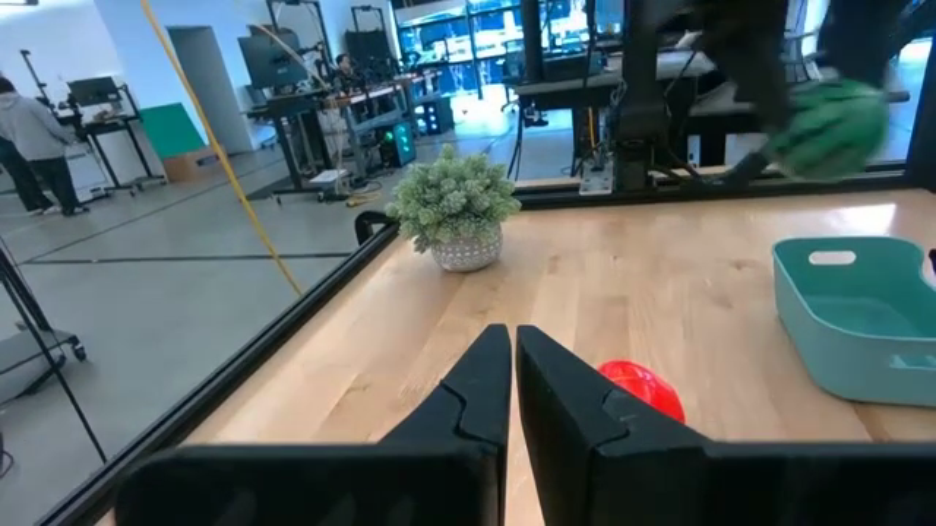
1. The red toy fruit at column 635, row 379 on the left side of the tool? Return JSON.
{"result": false}
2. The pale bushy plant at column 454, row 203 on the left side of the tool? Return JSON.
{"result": true}
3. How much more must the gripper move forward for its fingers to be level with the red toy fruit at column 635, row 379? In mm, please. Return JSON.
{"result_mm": 166}
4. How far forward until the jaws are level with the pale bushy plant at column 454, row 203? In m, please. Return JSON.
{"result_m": 0.416}
